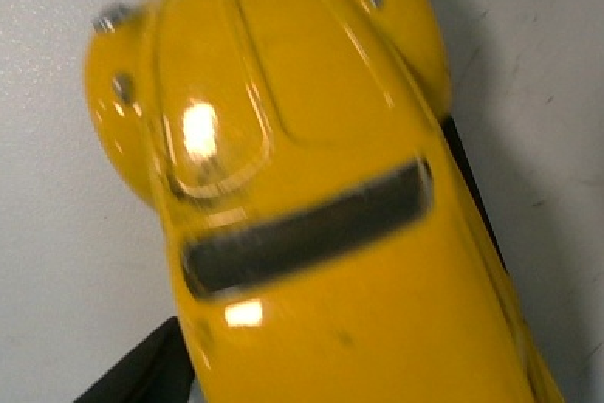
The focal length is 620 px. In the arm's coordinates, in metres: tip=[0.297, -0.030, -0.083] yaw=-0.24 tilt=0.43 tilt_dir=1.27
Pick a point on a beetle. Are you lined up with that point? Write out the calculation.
Beetle: at (326, 275)
Spot straight below the gripper: (406, 327)
Error right in the image ≈ -0.013 m
Error up in the image ≈ 0.014 m
Image right, in the arm's axes = (cos(yaw), sin(yaw)) = (cos(-0.24), sin(-0.24)) = (0.971, -0.238)
Image up, in the arm's axes = (-sin(yaw), cos(yaw)) = (0.238, 0.971)
Move = error right * image right + error up * image up = -0.013 * (0.971, -0.238) + 0.014 * (0.238, 0.971) = (-0.009, 0.017) m
New position = tip + move = (0.297, -0.030) + (-0.009, 0.017) = (0.288, -0.013) m
Distance to move = sqrt((-0.009)^2 + 0.017^2) = 0.019 m
Lined up (within 0.02 m)? 0.019 < 0.02, so yes
